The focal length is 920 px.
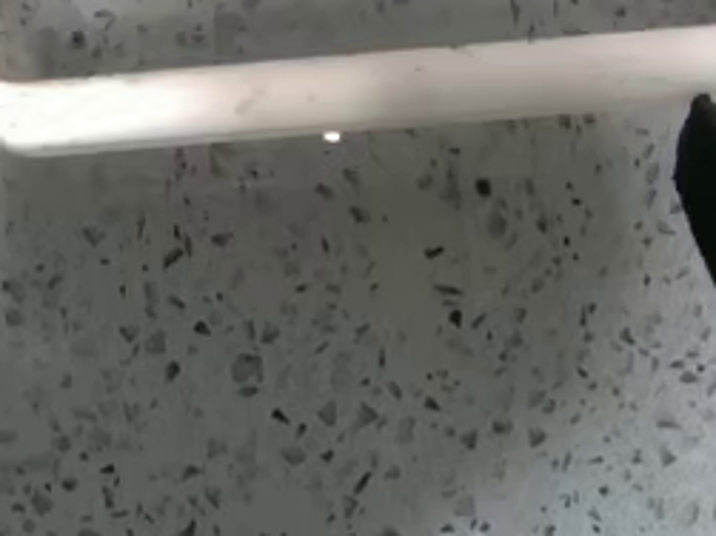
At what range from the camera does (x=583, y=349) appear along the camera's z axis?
6.59 inches

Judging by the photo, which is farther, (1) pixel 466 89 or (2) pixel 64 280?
(2) pixel 64 280

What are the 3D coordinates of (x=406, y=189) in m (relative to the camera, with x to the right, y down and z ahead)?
(0.008, -0.014, 0.165)

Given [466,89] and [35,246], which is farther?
[35,246]

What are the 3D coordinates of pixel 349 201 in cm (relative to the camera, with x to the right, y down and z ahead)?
(-0.2, -1.2, 16.5)

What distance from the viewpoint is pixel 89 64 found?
161 millimetres

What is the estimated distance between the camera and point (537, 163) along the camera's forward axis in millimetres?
167

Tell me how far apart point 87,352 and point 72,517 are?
2.9cm

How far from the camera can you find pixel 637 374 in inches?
6.62

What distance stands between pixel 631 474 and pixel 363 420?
0.047 metres

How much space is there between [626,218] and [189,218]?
7.7cm

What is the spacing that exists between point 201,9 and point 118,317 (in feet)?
0.189

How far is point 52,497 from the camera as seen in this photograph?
161 millimetres

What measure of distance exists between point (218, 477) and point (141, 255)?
4.1 cm

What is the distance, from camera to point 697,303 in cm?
16.9

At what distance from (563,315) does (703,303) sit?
0.024m

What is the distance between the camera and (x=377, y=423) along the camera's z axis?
16.5 cm

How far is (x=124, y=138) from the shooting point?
12.1 centimetres

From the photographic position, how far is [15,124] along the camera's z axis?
0.118 meters

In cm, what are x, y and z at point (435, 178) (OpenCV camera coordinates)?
(1.3, -1.6, 16.6)

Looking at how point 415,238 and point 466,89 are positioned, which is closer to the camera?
point 466,89
